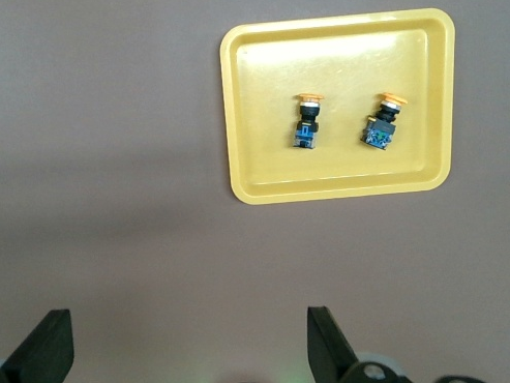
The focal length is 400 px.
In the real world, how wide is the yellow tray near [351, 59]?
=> 0.331 m.
